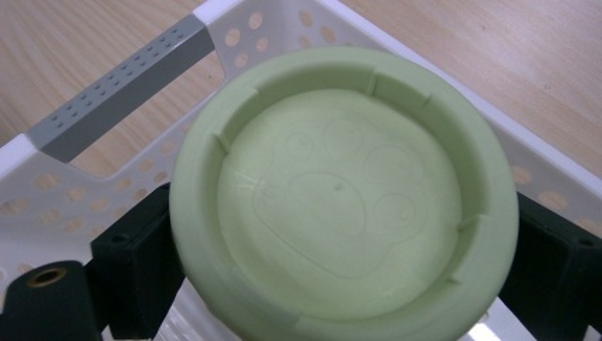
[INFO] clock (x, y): Clock not visible
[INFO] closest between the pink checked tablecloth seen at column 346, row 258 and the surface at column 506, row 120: Not in the image
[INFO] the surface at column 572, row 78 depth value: 20.3 cm
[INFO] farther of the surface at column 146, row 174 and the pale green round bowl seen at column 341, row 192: The surface at column 146, row 174
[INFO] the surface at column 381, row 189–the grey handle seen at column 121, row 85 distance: 10.8 cm
